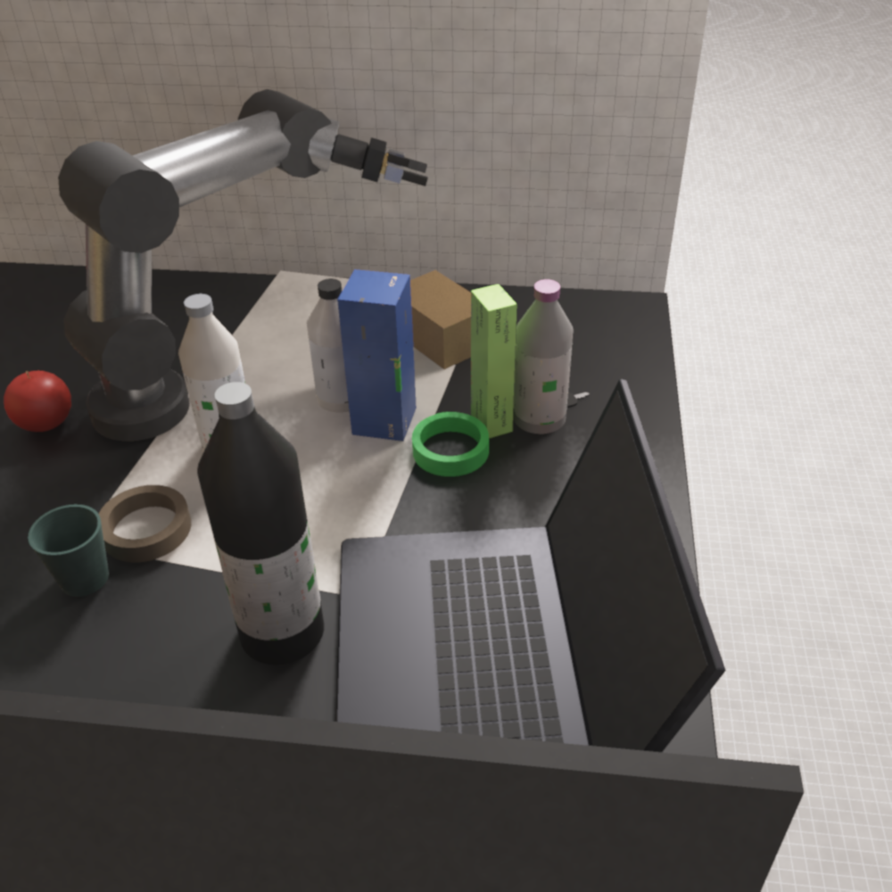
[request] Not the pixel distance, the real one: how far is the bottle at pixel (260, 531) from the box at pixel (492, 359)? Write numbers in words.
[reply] Forty-two centimetres.
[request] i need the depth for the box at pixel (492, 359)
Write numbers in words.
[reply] One hundred fourteen centimetres.
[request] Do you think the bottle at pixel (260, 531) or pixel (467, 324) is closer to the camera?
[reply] The bottle at pixel (260, 531).
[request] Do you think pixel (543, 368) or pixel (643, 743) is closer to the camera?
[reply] Pixel (643, 743).
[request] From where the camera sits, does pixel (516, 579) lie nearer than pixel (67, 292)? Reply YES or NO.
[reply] YES.
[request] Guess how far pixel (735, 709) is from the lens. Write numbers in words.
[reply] One hundred seventy centimetres.
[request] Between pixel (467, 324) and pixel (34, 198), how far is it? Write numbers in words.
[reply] Eighty-four centimetres.
